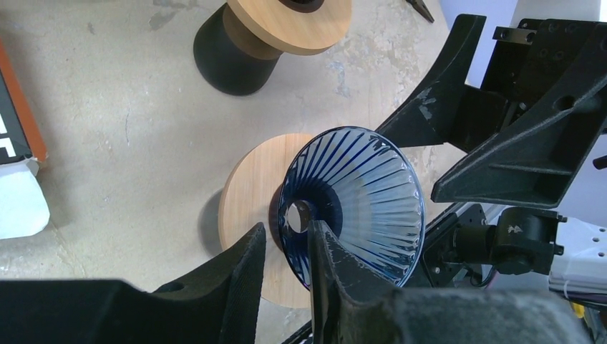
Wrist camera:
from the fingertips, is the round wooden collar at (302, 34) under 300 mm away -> Yes
